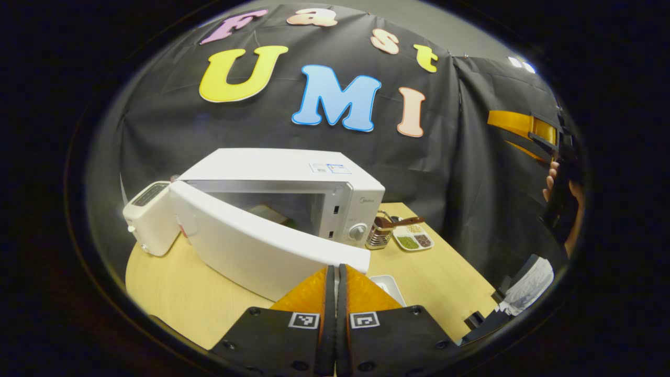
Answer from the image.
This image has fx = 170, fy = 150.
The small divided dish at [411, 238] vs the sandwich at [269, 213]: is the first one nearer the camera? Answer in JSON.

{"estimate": false}

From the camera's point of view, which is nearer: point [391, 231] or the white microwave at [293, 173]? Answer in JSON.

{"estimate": "white microwave at [293, 173]"}

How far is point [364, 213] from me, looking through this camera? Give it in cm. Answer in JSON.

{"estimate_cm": 36.6}

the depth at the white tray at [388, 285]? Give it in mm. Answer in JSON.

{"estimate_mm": 370}

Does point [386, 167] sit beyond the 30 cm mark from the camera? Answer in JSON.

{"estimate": true}

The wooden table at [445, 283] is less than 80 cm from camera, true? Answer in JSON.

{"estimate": true}

